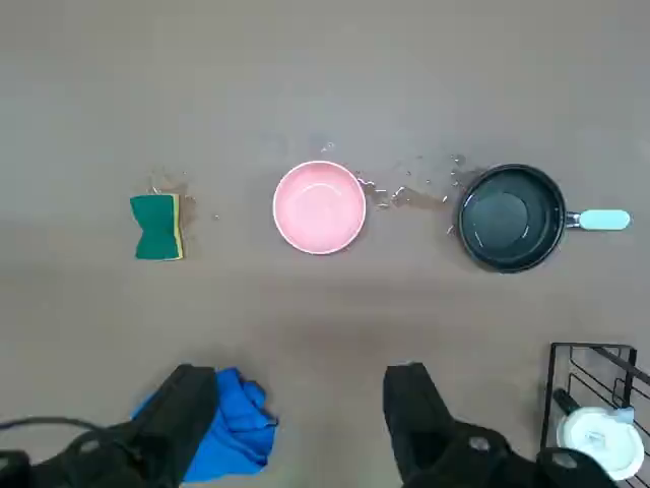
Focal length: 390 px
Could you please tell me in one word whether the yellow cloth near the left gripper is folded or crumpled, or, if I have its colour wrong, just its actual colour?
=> Blue
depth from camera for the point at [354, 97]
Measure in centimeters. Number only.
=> 60.2
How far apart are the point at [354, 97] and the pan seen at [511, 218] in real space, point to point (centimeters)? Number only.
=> 30.9
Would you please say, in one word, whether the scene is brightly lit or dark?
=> Bright
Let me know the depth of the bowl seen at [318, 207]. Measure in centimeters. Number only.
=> 61.0
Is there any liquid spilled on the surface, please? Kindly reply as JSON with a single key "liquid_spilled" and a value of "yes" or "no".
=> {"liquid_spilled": "yes"}
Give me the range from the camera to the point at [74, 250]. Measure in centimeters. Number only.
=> 64.5
